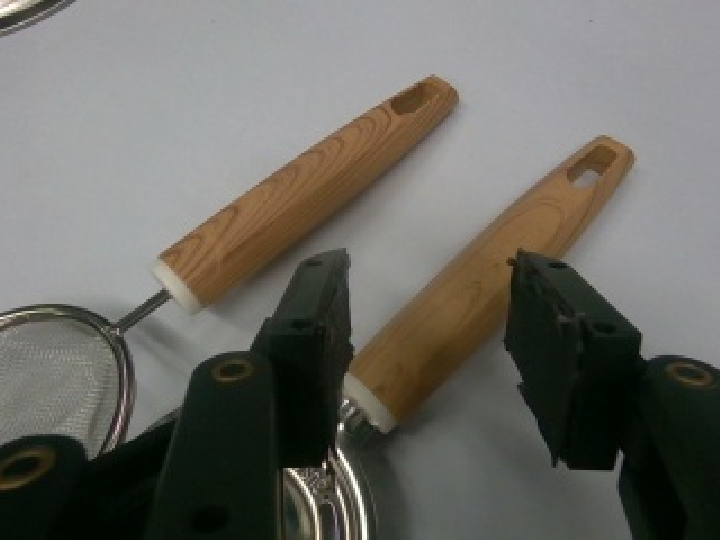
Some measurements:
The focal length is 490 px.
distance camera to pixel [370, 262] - 0.163 m.
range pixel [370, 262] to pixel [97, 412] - 0.095 m.
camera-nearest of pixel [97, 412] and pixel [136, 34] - Pixel [97, 412].
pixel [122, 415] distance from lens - 0.146 m.
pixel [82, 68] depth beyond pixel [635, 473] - 0.155 m.
